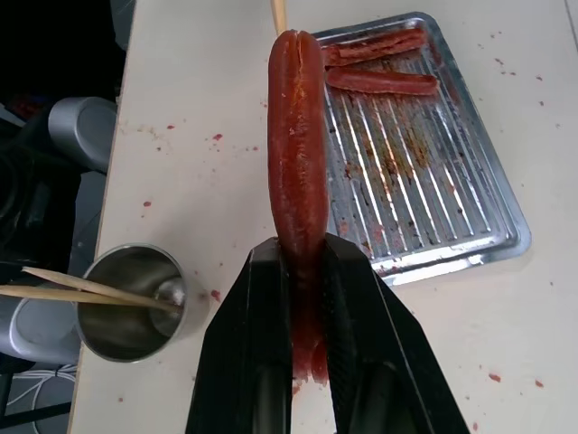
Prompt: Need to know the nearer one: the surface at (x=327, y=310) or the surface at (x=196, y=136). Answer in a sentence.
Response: That's the surface at (x=327, y=310).

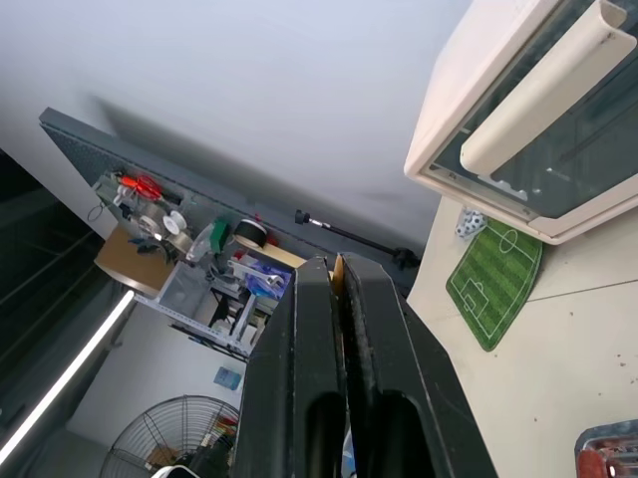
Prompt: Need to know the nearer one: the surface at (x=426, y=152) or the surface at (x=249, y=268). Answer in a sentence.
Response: That's the surface at (x=426, y=152).

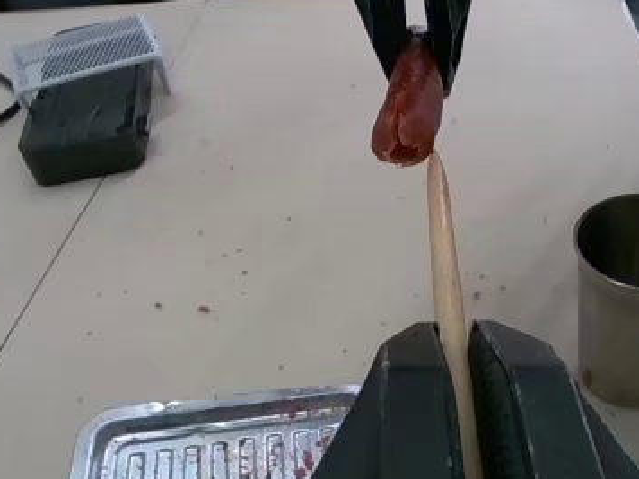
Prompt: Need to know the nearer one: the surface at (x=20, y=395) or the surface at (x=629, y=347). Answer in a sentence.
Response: That's the surface at (x=629, y=347).

